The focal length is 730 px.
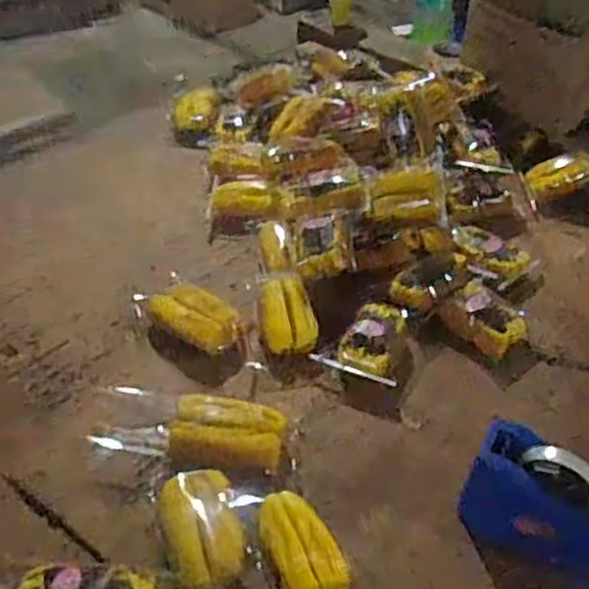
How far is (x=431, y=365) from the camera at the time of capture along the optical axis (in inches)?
35.32

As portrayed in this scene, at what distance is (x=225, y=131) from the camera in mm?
1283

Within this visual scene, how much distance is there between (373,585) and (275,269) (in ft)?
1.484

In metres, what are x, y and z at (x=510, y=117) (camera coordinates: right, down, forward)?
(0.393, -0.322, 1.292)

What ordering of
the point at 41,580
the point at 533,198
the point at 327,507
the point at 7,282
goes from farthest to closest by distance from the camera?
the point at 533,198
the point at 7,282
the point at 327,507
the point at 41,580

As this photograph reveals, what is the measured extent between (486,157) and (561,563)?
676 millimetres

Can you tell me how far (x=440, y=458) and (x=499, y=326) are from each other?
212 mm

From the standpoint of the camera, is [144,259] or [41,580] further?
[144,259]

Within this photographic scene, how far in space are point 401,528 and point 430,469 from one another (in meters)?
0.082

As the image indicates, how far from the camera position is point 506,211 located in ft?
3.704

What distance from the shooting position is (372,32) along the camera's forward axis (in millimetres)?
1604

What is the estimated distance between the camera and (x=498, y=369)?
2.966 ft

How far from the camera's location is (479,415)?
0.861m

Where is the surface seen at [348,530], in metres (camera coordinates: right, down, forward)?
(0.057, 0.241, 0.748)

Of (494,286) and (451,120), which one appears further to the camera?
(451,120)

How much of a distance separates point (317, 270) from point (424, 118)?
346 mm

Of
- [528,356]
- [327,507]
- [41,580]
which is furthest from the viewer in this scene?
[528,356]

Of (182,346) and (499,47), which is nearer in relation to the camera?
(182,346)

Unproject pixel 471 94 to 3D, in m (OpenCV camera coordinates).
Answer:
(0.309, -0.348, 1.247)

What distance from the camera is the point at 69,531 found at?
2.522 ft

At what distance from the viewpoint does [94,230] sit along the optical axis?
1127mm

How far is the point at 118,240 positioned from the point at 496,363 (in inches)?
22.62

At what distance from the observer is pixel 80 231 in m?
1.124
